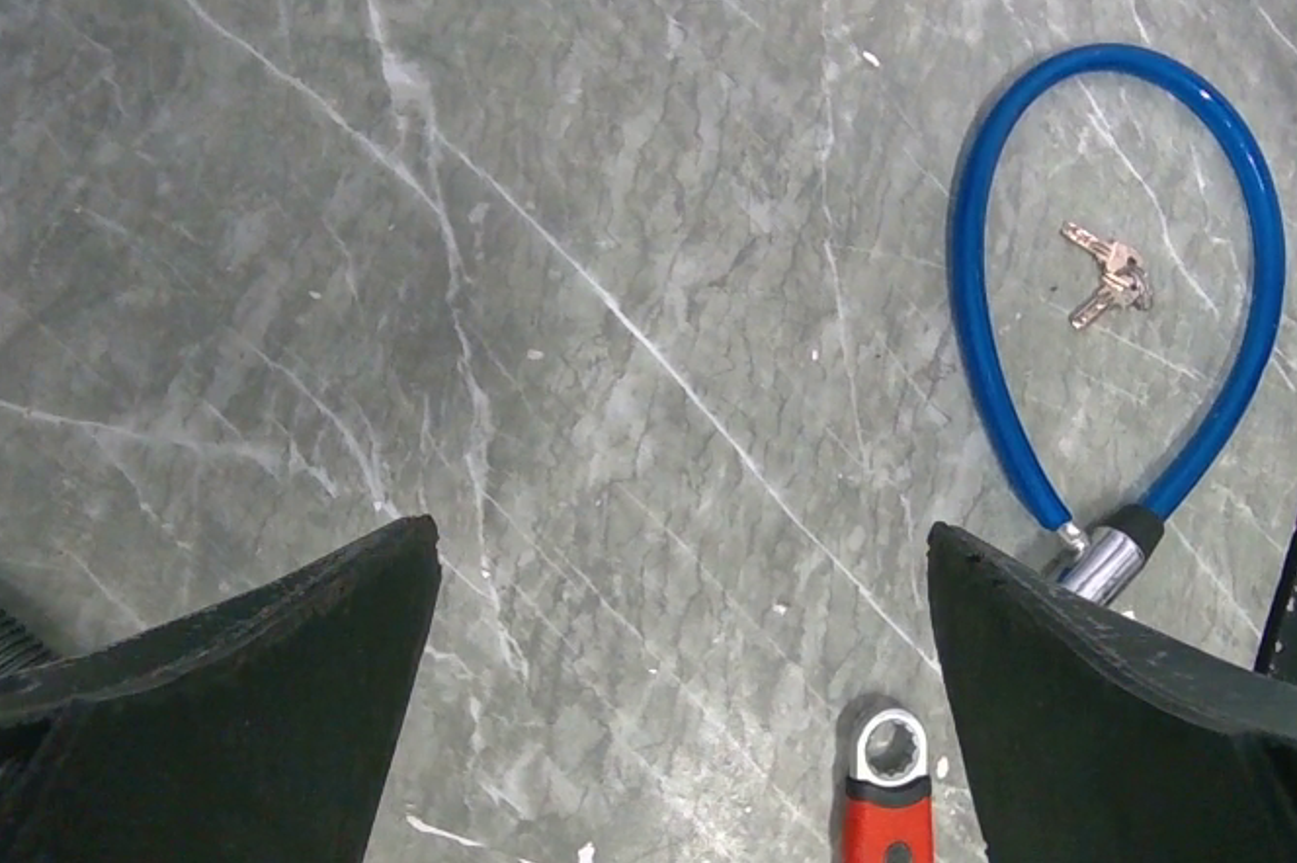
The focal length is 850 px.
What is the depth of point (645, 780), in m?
0.303
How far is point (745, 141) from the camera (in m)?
0.333
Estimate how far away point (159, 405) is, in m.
0.270
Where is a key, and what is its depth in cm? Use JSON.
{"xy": [1116, 256], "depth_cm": 37.3}
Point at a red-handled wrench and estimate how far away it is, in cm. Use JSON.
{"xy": [885, 824], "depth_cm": 31.1}
